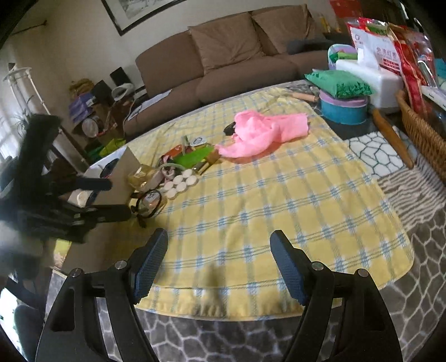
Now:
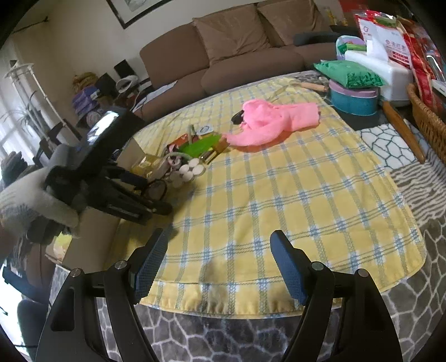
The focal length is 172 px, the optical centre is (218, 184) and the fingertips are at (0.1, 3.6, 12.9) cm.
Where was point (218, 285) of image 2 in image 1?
[210, 290]
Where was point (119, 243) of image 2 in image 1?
[117, 250]
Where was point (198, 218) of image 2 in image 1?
[192, 227]
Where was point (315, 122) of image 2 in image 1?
[304, 132]
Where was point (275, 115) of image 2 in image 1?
[266, 127]
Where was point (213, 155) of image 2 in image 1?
[206, 166]
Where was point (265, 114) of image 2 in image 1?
[255, 126]
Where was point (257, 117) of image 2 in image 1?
[248, 129]
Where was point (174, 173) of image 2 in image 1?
[168, 184]
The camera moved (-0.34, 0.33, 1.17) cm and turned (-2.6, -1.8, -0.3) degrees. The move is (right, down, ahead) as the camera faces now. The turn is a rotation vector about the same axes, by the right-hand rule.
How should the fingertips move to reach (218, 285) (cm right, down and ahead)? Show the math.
In image 1: (210, 290)
Lens distortion: too large to triangulate
Estimated depth ≈ 14.7 cm
Right of the camera ≈ -0.1 cm
Down from the camera ≈ 9.9 cm
Offset = (right, down, depth) - fingertips = (-0.1, 9.9, 14.7) - (0.1, 3.6, 12.9) = (-0.2, 6.3, 1.8) cm
Between the fingers? no
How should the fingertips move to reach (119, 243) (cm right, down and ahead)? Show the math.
In image 1: (117, 250)
Lens distortion: too large to triangulate
Estimated depth ≈ 23.7 cm
Right of the camera ≈ -16.4 cm
Down from the camera ≈ 9.7 cm
Offset = (right, down, depth) - fingertips = (-16.4, 9.7, 23.7) - (0.1, 3.6, 12.9) = (-16.5, 6.1, 10.8) cm
Between the fingers? no
